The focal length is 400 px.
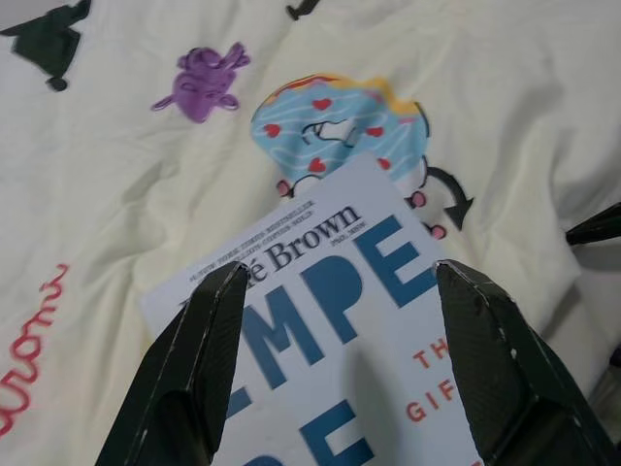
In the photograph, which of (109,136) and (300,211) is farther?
(109,136)

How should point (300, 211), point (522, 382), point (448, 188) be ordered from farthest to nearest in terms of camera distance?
point (448, 188)
point (300, 211)
point (522, 382)

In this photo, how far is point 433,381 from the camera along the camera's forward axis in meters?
0.176

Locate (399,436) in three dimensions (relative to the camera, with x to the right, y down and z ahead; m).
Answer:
(0.035, 0.081, 0.168)

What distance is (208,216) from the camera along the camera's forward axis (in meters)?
0.274

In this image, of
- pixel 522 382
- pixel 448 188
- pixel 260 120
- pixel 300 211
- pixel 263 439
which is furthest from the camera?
pixel 260 120

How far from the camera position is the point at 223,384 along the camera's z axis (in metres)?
0.087

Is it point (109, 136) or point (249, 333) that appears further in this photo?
point (109, 136)

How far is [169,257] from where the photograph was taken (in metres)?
0.260

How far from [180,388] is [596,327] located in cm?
23.4

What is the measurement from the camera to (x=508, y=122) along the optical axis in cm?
27.5

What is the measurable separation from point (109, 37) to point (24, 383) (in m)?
0.397

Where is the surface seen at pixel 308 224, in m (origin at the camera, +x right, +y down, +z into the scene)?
(-0.004, -0.009, 0.216)

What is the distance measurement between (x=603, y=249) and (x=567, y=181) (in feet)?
0.153

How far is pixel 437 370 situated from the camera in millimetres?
177

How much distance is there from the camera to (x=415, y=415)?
6.74 inches

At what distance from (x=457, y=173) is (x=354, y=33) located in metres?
0.216

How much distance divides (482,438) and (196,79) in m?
0.406

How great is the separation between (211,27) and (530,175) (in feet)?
1.238

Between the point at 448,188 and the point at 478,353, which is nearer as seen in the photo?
the point at 478,353

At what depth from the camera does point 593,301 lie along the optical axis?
0.738 feet

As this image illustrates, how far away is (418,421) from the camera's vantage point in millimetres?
170

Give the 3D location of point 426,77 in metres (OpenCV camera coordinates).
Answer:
(0.092, -0.137, 0.327)
